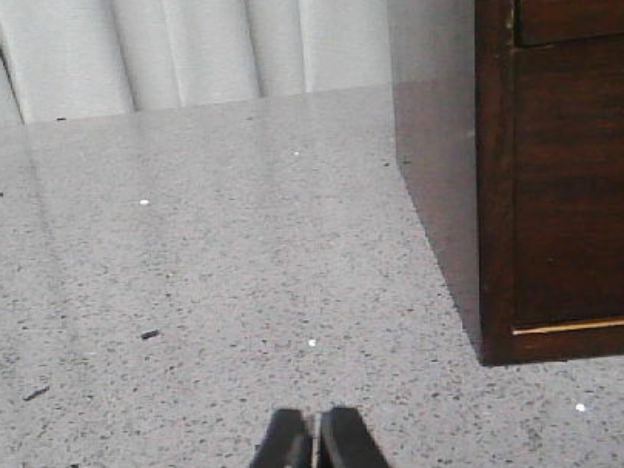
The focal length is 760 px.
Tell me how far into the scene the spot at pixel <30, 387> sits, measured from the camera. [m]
0.303 metres
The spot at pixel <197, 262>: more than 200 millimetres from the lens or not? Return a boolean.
true
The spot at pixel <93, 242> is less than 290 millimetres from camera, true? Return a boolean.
false
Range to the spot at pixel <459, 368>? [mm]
280 millimetres
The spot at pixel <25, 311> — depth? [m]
0.366 metres
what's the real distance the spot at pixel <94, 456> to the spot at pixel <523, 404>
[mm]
146 millimetres
